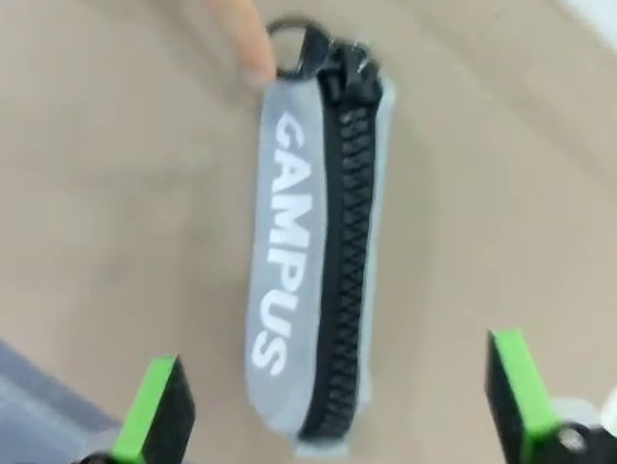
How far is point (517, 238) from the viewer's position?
36.6cm

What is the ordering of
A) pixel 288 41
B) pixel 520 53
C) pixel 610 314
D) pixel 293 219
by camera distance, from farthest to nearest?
1. pixel 610 314
2. pixel 520 53
3. pixel 288 41
4. pixel 293 219

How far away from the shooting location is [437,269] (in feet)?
1.17

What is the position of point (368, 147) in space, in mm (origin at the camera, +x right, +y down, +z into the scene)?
(28, -39, 249)

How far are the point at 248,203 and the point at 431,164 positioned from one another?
0.12m

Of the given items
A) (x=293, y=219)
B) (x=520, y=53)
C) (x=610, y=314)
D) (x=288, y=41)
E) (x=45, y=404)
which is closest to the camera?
(x=293, y=219)

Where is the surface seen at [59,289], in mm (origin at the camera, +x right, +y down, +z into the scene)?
(-157, 37, 319)

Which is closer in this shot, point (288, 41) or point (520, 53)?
point (288, 41)

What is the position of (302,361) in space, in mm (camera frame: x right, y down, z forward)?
(-3, 64, 264)

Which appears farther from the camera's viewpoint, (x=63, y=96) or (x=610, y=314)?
(x=610, y=314)

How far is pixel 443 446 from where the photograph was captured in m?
0.37

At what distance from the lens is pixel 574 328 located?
38.1 centimetres

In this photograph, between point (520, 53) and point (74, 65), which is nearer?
point (74, 65)

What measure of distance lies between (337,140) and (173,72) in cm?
13.3

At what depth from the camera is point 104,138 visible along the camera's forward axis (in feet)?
1.04

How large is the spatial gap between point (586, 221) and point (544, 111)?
8.9 centimetres

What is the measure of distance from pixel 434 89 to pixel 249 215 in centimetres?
14.8

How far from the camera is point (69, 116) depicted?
12.27 inches

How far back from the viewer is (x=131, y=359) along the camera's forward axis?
1.080 ft

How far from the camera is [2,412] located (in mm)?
1188

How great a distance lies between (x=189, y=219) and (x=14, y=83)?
146 millimetres

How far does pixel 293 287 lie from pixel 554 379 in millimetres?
233

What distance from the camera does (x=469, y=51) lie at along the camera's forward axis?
351 mm
